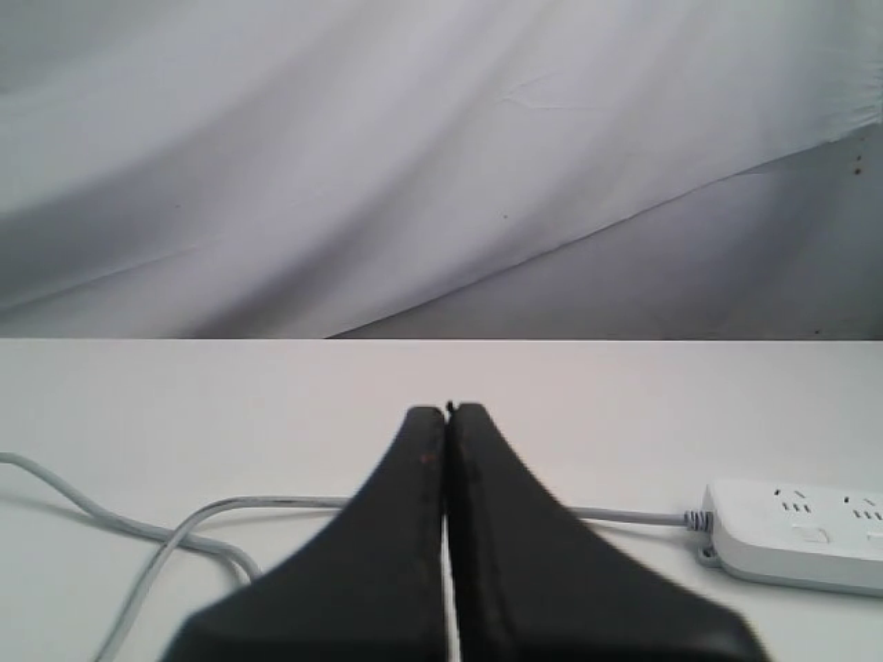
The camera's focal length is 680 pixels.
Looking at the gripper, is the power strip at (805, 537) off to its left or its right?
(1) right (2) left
1
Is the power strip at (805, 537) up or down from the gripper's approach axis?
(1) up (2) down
2
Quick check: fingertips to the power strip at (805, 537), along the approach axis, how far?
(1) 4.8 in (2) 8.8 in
2
